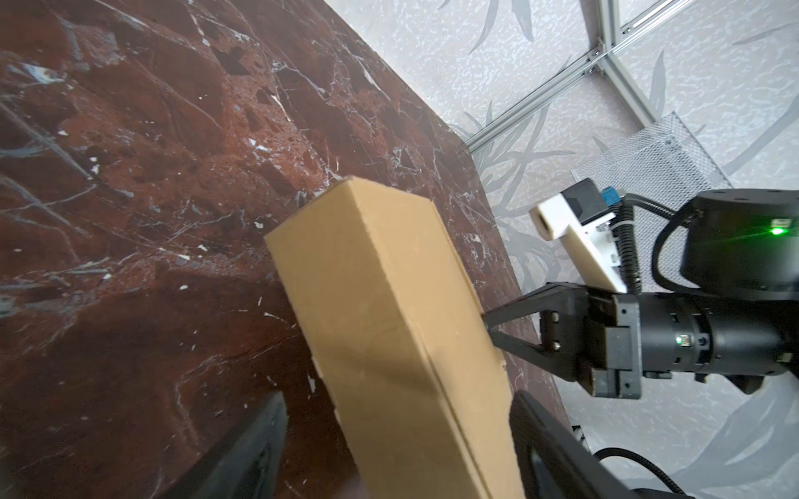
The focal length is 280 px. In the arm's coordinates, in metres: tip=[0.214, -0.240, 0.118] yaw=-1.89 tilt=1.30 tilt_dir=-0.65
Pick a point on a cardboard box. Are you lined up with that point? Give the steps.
Cardboard box: pixel (409, 362)
Spot straight below the gripper: (243, 436)
Gap right in the picture ≈ 0.007 m
Gap up in the picture ≈ 0.015 m
Picture right, in the arm's axes = (cos(yaw), sin(yaw)) = (cos(-1.89), sin(-1.89)) = (-0.314, -0.949)
Picture up, in the arm's axes = (-sin(yaw), cos(yaw)) = (0.949, -0.314)
Move = gap right × picture right + gap up × picture up = 0.007 × (-0.314, -0.949) + 0.015 × (0.949, -0.314) = (0.012, -0.011) m
New position = tip + move = (0.214, -0.240) + (0.012, -0.011) = (0.226, -0.251) m
Distance to move = √(0.012² + (-0.011)²) = 0.016 m
Lined up (within 0.02 m)? 0.016 < 0.02, so yes
